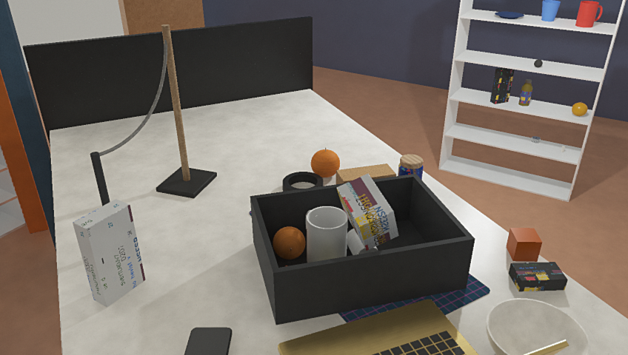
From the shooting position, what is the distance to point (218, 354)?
0.864 m

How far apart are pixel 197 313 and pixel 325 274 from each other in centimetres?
25.7

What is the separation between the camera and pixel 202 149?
5.146ft

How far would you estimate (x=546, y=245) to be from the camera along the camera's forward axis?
2.393 meters

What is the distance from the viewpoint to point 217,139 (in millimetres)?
1629

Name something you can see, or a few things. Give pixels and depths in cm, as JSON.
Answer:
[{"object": "mug", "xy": [326, 237], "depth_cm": 100.8}, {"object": "cube", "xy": [523, 244], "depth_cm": 107.0}, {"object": "box", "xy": [109, 251], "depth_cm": 94.3}]

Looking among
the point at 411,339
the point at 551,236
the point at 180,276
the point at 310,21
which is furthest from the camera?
the point at 551,236

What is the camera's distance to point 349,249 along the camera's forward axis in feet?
3.676

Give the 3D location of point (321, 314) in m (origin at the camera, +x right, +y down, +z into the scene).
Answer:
(0.013, 0.252, 0.947)

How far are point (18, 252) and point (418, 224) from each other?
6.542ft

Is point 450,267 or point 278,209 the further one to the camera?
point 278,209

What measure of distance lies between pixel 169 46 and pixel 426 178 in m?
0.740

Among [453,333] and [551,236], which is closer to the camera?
[453,333]

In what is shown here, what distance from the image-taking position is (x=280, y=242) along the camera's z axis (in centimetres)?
105.6

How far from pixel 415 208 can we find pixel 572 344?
0.429 meters

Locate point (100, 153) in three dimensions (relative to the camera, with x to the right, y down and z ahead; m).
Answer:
(-0.426, -0.048, 1.031)

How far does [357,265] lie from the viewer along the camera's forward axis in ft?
2.996

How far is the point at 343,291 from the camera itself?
93.3cm
